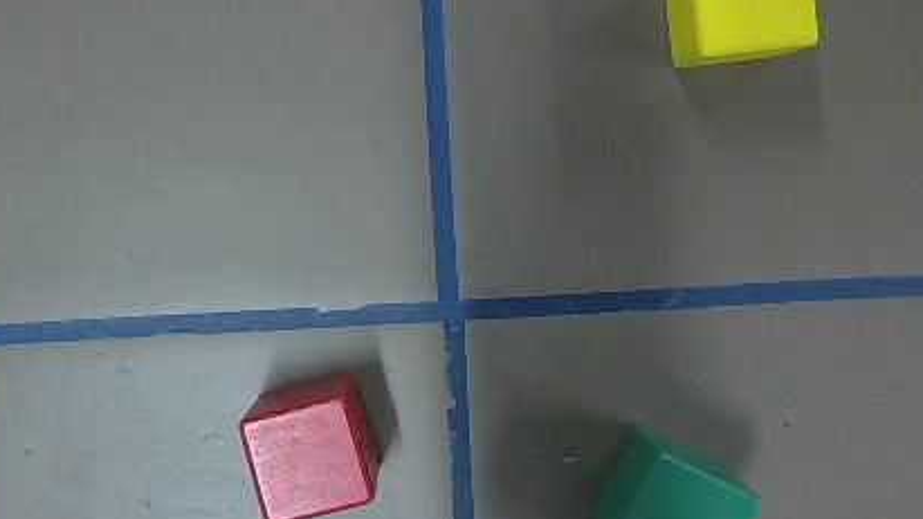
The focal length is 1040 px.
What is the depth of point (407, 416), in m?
0.49
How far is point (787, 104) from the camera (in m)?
0.48
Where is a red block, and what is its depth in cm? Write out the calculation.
Pixel: (308, 441)
Opposite edges: (295, 386), (326, 512)
Size in pixels = sqrt((326 - 295)^2 + (512 - 386)^2) = 130 px
Actual size: about 5.9 cm
Depth = focal length * actual size / size in pixels = 1040 * 5.9 / 130 = 47.2 cm
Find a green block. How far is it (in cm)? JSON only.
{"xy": [672, 515], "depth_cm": 44.0}
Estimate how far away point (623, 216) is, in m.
0.48
